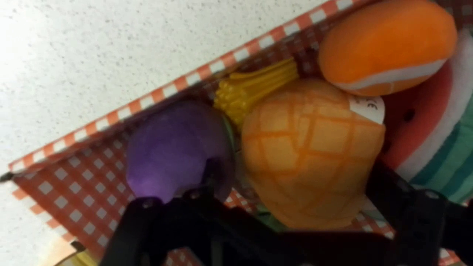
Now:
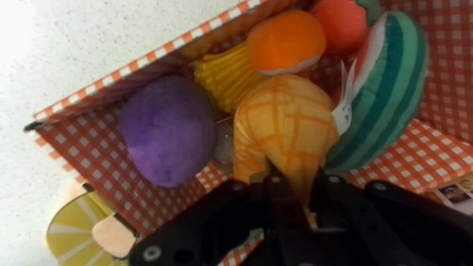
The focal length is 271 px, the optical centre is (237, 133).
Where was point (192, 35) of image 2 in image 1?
[211, 69]
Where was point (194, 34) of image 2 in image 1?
[214, 69]
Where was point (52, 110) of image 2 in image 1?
[32, 159]
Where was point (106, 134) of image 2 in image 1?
[103, 175]
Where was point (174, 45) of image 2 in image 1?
[187, 82]
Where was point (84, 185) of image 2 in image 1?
[73, 244]
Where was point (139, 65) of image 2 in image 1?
[142, 105]
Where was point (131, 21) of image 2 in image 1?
[135, 41]
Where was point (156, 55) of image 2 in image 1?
[164, 94]
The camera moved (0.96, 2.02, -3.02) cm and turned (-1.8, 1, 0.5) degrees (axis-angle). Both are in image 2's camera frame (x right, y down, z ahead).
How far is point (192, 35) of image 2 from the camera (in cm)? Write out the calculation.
Same point in image 1: (211, 69)
Lens distortion: small
With the camera's turn undone = (211, 69) rotated by (1.8, -1, -0.5) degrees = (205, 60)
Disparity in y = 60 − 35 = 25 px
Pixels from centre = 60 − 133 = -73 px
Depth = (focal length × move down − pixels from centre × move ahead) / disparity = (271 × 2.02 − (-73) × (-3.02)) / 25 = (547.42 − 220.46) / 25 = 326.96 / 25 = 13.1 cm
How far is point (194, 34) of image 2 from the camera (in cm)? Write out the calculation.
Same point in image 1: (214, 69)
Lens distortion: small
With the camera's turn undone = (214, 69) rotated by (1.8, -1, -0.5) degrees = (208, 60)
Disparity in y = 60 − 34 = 26 px
Pixels from centre = 60 − 133 = -73 px
Depth = (focal length × move down − pixels from centre × move ahead) / disparity = (271 × 2.02 − (-73) × (-3.02)) / 26 = (547.42 − 220.46) / 26 = 326.96 / 26 = 12.6 cm
